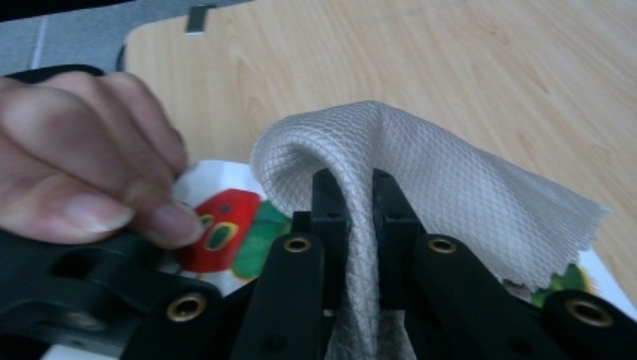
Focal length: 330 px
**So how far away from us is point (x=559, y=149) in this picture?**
About 0.288 metres from the camera.

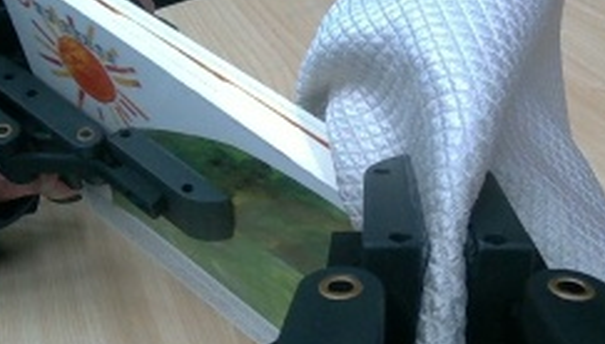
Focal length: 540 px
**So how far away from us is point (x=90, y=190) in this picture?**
About 0.235 metres from the camera.

